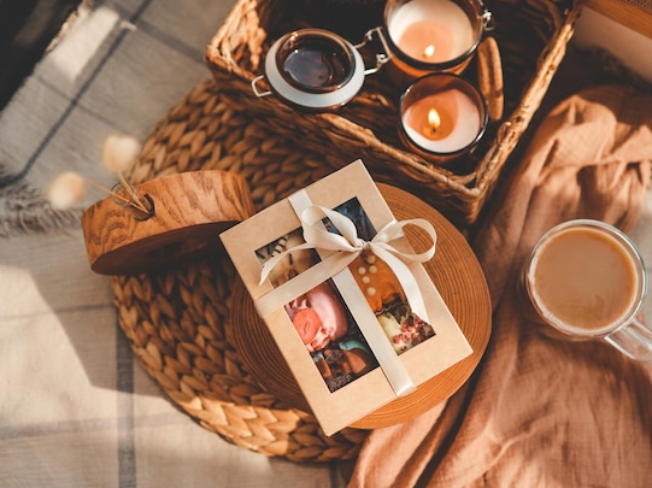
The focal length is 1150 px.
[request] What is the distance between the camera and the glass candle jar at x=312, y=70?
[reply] 1117 mm, roughly.
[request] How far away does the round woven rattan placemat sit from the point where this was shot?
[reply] 1165 mm or so.
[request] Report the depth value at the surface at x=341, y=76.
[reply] It's 1114 mm away.
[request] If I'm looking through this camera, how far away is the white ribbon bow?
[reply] Close to 986 mm.
